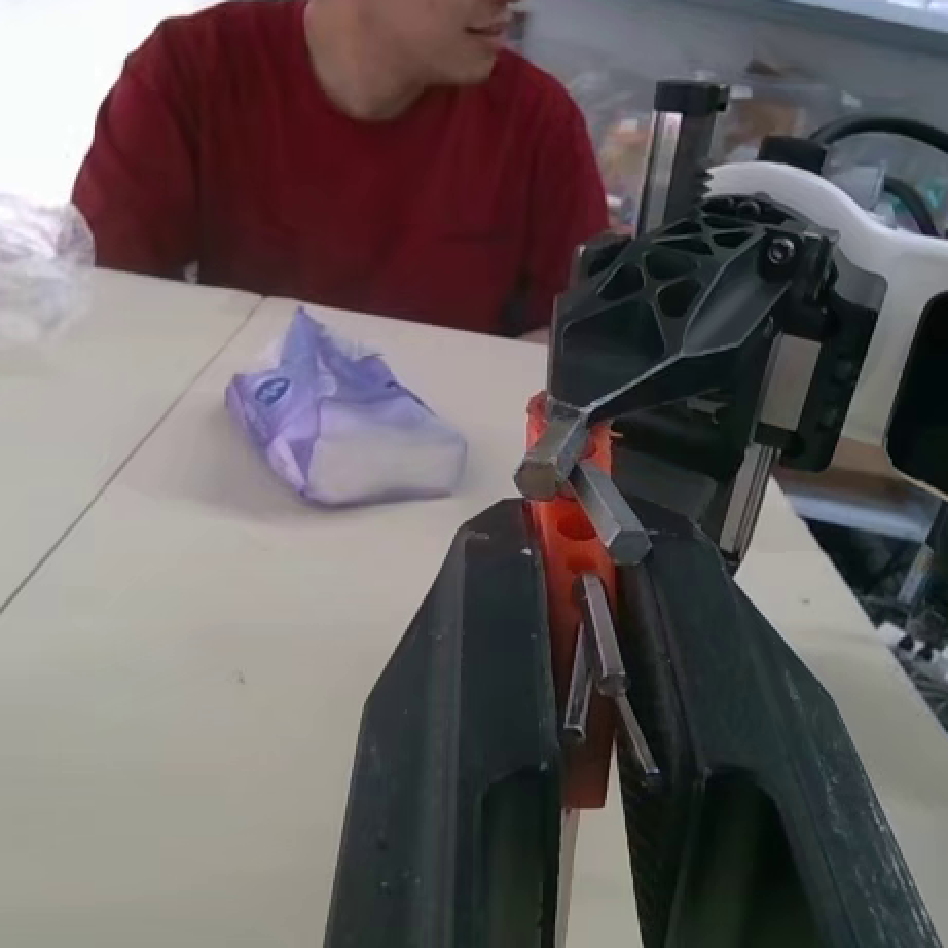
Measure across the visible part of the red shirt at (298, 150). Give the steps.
True size ≈ 50.7 cm
Edge pixels: (99, 115), (604, 204)
Size in the image = √((604 - 99)² + (204 - 115)²) = 513 px
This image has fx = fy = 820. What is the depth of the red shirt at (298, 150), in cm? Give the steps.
Depth = focal length × true size / size in the image = 820 × 50.7 / 513 = 81.0 cm
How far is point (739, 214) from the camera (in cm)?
16.2
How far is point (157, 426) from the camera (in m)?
0.449
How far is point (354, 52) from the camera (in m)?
0.760
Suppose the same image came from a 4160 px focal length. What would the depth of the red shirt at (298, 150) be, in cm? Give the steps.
Depth = focal length × true size / size in the image = 4160 × 50.7 / 513 = 411.1 cm
